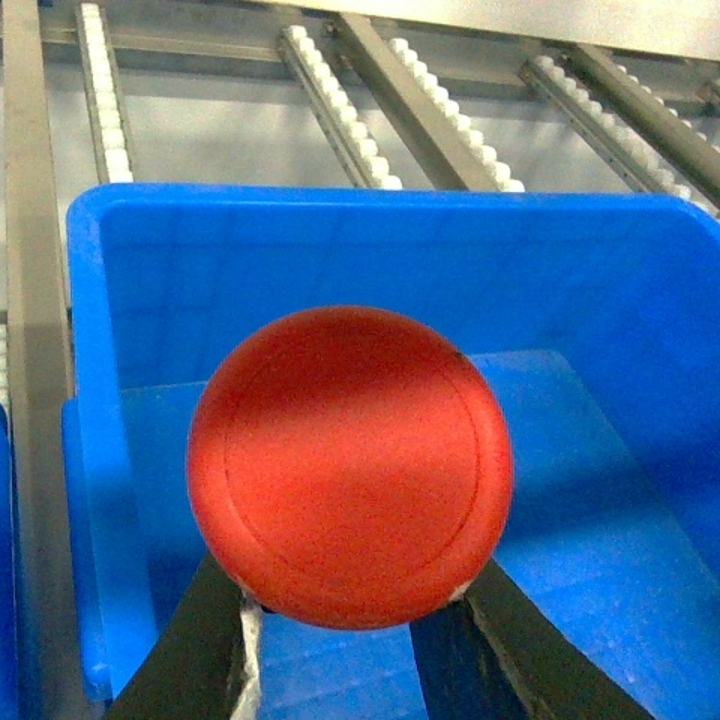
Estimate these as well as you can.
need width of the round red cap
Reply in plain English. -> About 1.4 in.
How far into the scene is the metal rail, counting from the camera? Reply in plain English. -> The camera is 15.9 in from the metal rail.
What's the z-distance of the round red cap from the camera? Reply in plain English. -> About 2.6 in from the camera.
